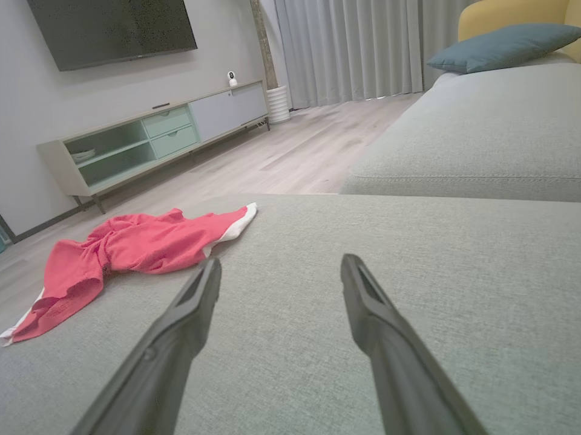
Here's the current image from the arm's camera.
- Distance from pixel [173, 75] to pixel [557, 328] in feet?
- ~10.1 ft
- How far from the camera would you say pixel [192, 32] is in feet?
- 8.8 ft from the camera.
- Which sits in front relative to the camera, pixel [208, 180] or pixel [216, 92]?
- Closer: pixel [208, 180]
- Tell me whether pixel [173, 75] is closer to the camera than pixel [569, 276]. Write 1 for yes and 0 for no.
- 0
- What's the z-distance of pixel [88, 111] from the camera in feet?
- I'd estimate 6.9 ft.
- Tell me how far into the scene pixel [557, 328] sits, measured from the camera. Report lengths in feet.
- Depth: 0.6 ft.
- What is the Euclidean distance between pixel [216, 92] and pixel [192, 32] in feet?
- roughly 2.0 ft
- Distance, pixel [569, 276] to pixel [208, 180] in feet?
- Just about 6.6 ft.
